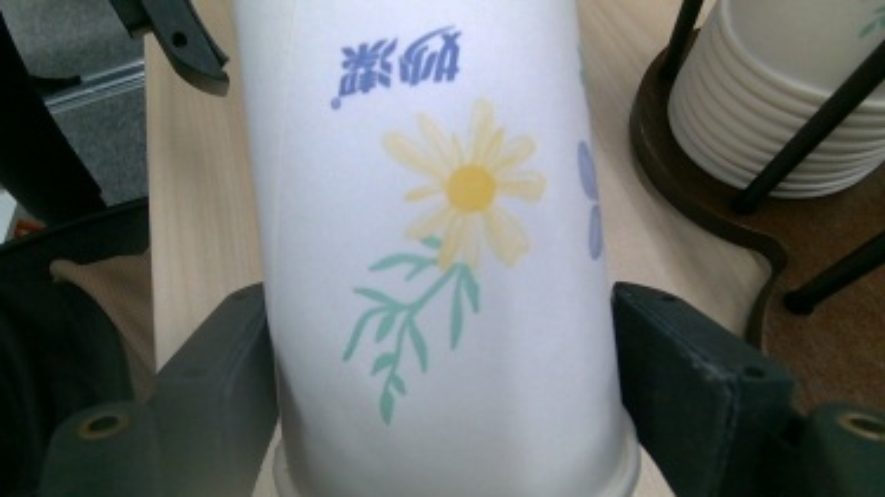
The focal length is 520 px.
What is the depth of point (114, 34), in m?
1.337
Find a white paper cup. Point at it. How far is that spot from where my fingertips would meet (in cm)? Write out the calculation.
Where the fingertips would meet: pixel (444, 313), depth ≈ 11.2 cm
White paper cup: pixel (457, 453), depth ≈ 5.7 cm
Ahead = object depth - fingertip depth = 5.7 - 11.2 = -5.5 cm
Right of the fingertips ≈ -0.3 cm
Down from the fingertips ≈ 1.2 cm
Total distance = sqrt(ahead^2 + right^2 + down^2) = sqrt((-5.5)^2 + (-0.3)^2 + 1.2^2) = 5.6 cm
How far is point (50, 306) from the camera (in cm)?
29.8
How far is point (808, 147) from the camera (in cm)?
14.4
